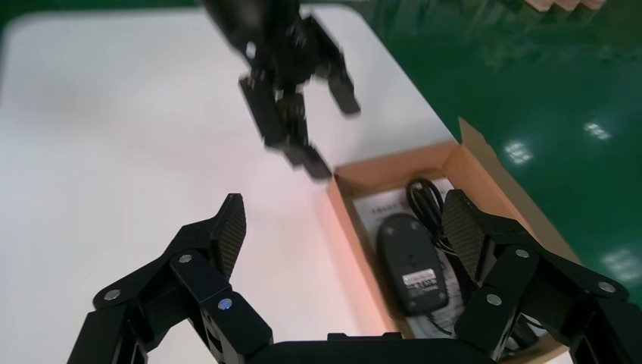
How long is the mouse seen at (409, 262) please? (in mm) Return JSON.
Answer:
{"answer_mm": 115}
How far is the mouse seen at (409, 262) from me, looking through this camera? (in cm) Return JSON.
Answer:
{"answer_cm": 37.4}
